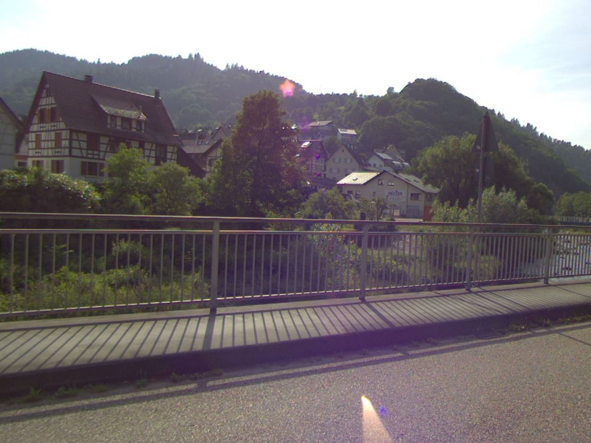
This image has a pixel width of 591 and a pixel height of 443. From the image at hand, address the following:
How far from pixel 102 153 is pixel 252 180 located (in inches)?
829

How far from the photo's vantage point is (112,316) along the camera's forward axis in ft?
76.7

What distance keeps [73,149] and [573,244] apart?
163 ft

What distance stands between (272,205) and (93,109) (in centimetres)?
2603

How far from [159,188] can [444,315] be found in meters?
34.5

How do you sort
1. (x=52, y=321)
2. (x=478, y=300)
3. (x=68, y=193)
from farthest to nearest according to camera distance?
(x=68, y=193), (x=52, y=321), (x=478, y=300)

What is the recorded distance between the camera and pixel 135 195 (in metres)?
43.2

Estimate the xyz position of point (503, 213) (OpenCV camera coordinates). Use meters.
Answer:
(24.89, -0.91, 55.32)

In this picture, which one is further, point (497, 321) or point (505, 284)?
point (505, 284)

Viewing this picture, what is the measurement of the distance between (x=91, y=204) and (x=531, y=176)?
211ft

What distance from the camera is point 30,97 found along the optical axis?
53.1 meters

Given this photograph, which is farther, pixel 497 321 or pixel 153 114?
pixel 153 114

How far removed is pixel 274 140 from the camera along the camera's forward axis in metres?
39.4

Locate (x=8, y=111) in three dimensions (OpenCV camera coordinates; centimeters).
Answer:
(-2515, -927, 4430)

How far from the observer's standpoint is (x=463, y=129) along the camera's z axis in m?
76.7

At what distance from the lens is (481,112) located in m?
8.80

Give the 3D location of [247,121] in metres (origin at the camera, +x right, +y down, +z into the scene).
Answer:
(-3.94, -8.07, 40.39)

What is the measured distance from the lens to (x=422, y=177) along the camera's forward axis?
3027 inches

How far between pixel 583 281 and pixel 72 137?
165 feet

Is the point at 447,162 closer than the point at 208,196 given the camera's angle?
No

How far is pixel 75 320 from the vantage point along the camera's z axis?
23044 mm

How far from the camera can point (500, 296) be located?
796 cm

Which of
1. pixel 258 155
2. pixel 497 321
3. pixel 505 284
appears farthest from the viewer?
pixel 258 155
